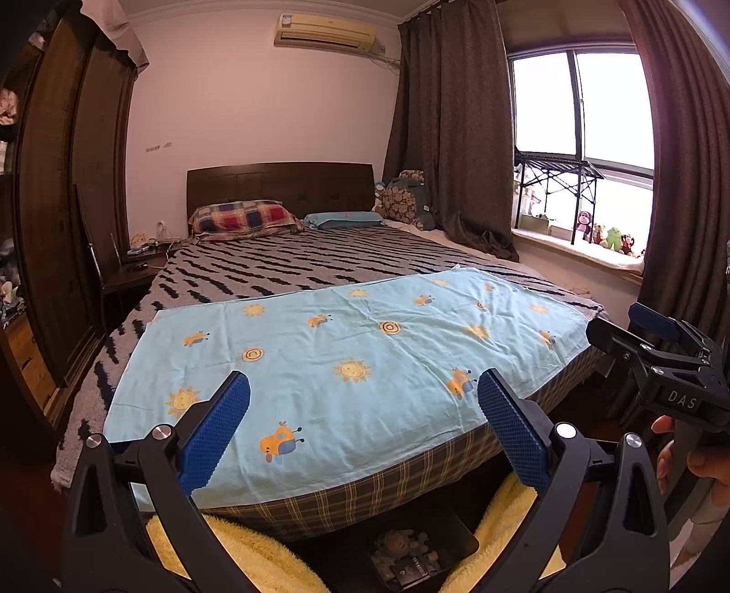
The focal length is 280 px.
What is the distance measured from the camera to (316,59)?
1.681 meters

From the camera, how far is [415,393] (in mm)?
404

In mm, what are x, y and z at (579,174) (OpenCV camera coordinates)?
(1184, -663, 1112)

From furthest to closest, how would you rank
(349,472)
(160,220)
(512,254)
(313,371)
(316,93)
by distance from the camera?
1. (316,93)
2. (160,220)
3. (512,254)
4. (313,371)
5. (349,472)

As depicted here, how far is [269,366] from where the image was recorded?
45.7 centimetres

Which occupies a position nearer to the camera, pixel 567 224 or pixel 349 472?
pixel 349 472

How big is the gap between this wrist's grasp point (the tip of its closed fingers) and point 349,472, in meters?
0.258

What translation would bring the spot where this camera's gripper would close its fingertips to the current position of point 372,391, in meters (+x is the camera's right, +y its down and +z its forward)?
(0.010, 0.114, 0.279)

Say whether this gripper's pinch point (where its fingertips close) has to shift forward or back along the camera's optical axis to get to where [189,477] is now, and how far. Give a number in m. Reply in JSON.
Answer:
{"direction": "back", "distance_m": 0.069}

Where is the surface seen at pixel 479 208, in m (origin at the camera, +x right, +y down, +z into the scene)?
(0.652, -0.491, 1.470)

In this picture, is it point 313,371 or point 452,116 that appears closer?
point 313,371

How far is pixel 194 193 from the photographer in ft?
5.418

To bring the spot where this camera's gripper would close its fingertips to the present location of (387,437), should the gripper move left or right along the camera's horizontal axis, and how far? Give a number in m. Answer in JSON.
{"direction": "right", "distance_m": 0.029}

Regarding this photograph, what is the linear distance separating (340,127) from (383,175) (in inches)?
22.39

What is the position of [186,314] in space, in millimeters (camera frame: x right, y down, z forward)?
(-462, 55, 620)

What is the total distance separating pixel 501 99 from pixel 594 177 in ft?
2.656

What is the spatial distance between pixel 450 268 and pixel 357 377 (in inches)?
29.67

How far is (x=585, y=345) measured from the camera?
564 millimetres

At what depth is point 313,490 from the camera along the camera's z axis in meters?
0.281

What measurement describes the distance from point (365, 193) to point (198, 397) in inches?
83.78

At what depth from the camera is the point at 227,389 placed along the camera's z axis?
0.330ft

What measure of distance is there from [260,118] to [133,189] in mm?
1118

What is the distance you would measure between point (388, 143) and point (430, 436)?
2.401 meters

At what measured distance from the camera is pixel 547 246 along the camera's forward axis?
1.222 meters

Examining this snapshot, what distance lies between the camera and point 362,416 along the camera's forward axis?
0.362 m

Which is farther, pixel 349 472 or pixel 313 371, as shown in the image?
pixel 313 371

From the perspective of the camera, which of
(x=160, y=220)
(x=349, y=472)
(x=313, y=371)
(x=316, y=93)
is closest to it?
(x=349, y=472)
